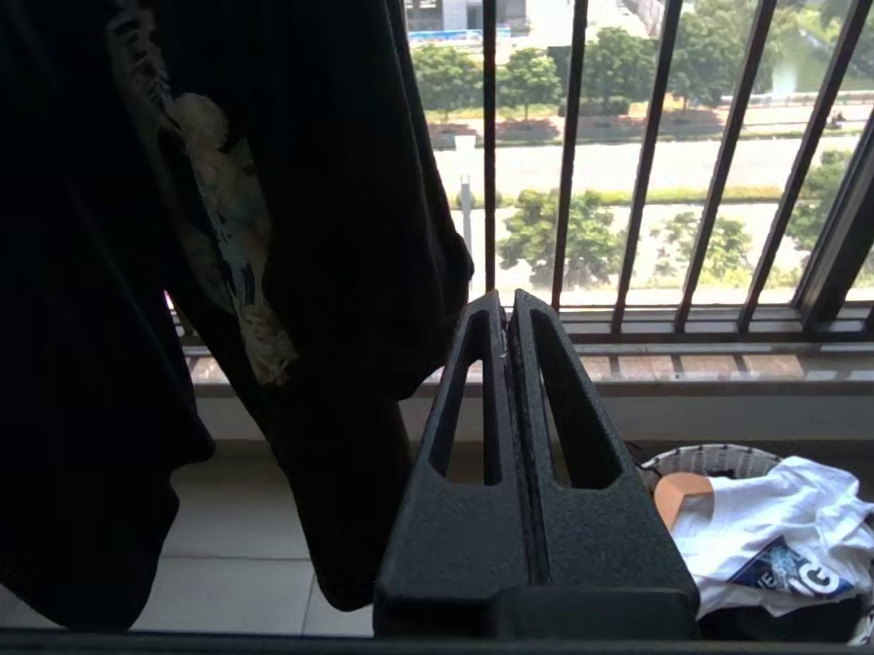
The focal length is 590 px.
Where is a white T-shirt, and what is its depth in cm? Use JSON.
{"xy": [782, 547], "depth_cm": 85.8}
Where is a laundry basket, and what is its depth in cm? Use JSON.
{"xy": [717, 460], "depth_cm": 102.9}
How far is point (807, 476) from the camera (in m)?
0.947
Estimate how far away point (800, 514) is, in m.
0.890
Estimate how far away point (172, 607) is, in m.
1.264
